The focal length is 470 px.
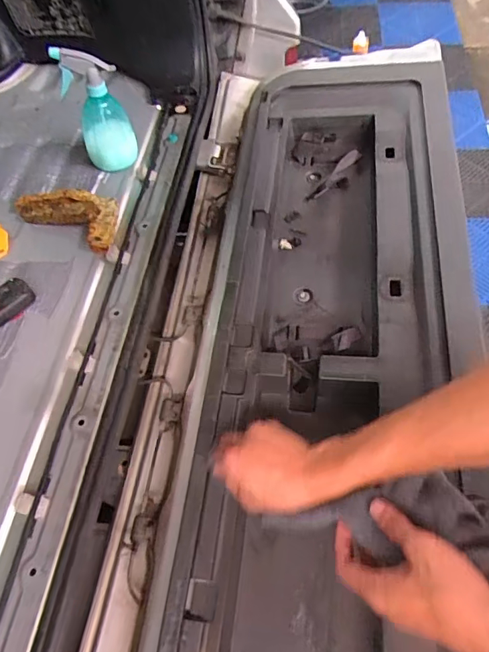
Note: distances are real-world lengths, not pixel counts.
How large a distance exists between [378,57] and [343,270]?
463 millimetres

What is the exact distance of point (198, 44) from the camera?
2.871 ft

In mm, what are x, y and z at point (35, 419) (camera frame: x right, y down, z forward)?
(-270, 121, 613)

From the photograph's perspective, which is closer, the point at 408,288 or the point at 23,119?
the point at 408,288

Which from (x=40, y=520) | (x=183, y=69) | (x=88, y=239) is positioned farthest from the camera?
(x=183, y=69)

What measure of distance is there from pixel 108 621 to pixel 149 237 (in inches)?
20.21

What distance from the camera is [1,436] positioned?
1.961 feet

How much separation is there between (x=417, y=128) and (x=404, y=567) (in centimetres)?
74.8

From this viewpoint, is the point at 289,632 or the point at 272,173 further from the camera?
the point at 272,173

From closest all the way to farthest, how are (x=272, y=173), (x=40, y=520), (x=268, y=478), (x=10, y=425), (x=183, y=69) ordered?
(x=268, y=478) < (x=40, y=520) < (x=10, y=425) < (x=272, y=173) < (x=183, y=69)

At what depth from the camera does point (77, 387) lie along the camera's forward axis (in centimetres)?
62.1

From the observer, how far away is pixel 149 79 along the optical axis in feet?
3.123

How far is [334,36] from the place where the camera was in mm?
2292

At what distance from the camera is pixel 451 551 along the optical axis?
0.351 metres

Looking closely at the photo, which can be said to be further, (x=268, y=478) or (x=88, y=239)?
(x=88, y=239)

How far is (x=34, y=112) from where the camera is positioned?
0.943m

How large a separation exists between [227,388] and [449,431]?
285 millimetres

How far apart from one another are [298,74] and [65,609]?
92.8 centimetres

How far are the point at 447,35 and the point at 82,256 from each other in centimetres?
246.8

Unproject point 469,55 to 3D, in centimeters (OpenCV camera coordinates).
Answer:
(110.8, -132.9, 233.3)

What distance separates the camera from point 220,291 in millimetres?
671

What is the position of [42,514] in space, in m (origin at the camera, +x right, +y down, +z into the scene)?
(-0.229, 0.214, 0.537)

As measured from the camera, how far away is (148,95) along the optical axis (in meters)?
0.905
